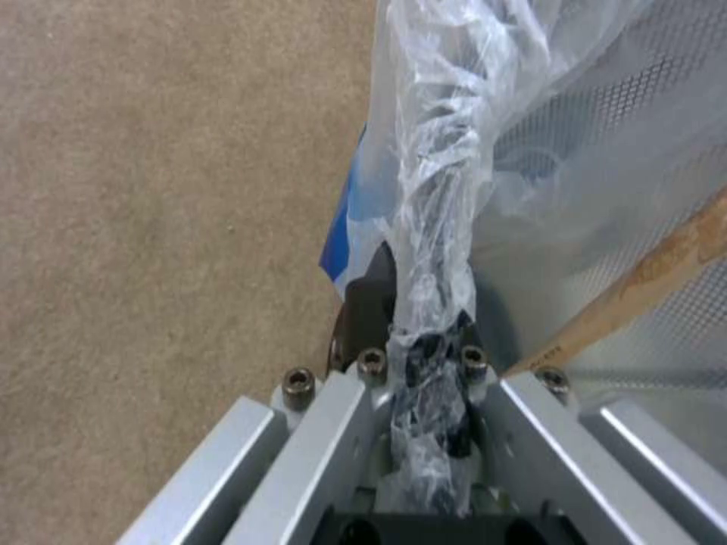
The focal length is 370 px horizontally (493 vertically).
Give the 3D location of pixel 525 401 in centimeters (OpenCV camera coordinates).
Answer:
(3.6, 2.1, 8.2)

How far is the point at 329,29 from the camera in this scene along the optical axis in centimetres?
50.2

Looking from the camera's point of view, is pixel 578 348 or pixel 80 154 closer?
pixel 578 348

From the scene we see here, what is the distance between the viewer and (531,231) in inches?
9.07

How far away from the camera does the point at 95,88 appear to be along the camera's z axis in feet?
1.303

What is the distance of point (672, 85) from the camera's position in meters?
0.162

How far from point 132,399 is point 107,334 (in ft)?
0.174

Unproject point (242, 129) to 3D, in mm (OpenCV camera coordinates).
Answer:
(-143, -129, 430)

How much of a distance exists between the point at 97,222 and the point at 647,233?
45.1 centimetres

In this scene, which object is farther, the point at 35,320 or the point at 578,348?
the point at 35,320

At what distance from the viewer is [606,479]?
6.4cm

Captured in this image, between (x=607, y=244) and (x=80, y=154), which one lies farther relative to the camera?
(x=80, y=154)

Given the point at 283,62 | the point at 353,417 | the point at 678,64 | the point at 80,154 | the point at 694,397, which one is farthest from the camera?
the point at 283,62

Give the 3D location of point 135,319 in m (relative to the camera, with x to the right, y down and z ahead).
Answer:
(-0.220, 0.032, 0.349)

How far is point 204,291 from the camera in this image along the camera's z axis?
14.65 inches

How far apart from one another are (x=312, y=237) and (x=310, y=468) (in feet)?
1.168

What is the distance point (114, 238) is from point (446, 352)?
14.87 inches

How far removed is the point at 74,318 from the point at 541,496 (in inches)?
15.81

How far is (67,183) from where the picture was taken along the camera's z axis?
365 millimetres

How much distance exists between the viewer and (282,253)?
1.325ft

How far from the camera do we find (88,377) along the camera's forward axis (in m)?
0.327

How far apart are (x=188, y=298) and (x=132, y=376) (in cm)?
7.1

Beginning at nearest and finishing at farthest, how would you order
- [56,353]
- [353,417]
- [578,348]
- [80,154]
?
[353,417] → [578,348] → [56,353] → [80,154]
